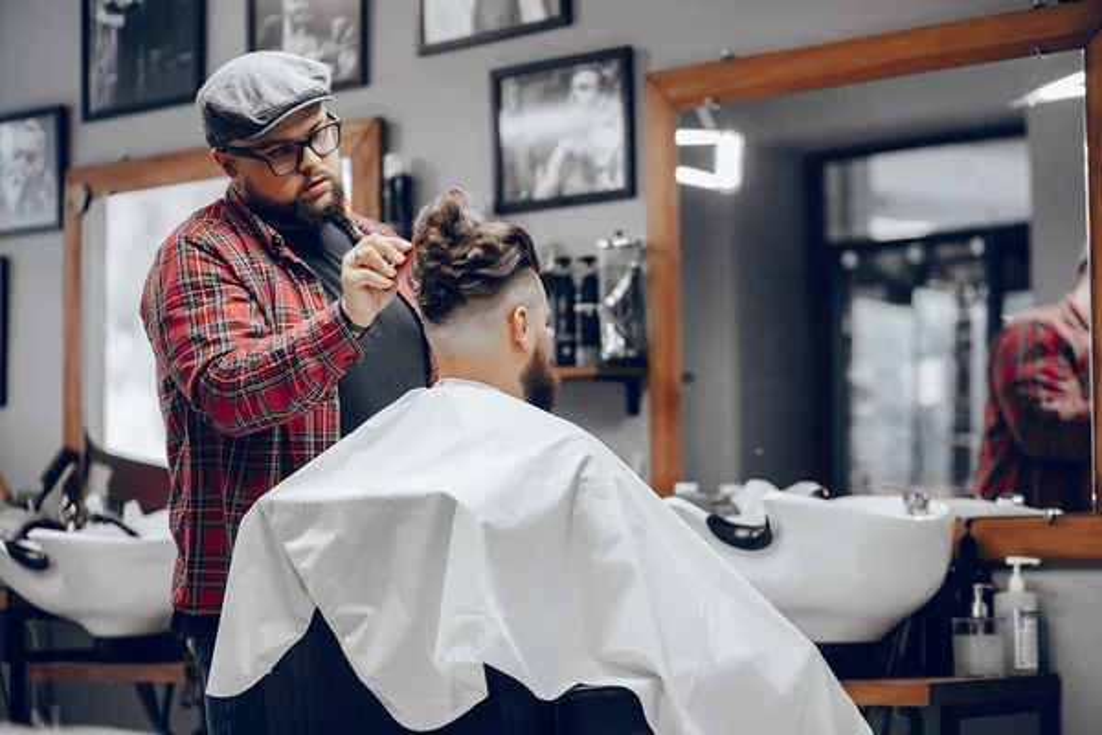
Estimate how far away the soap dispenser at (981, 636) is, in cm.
284.2
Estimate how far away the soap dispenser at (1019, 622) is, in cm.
287.3
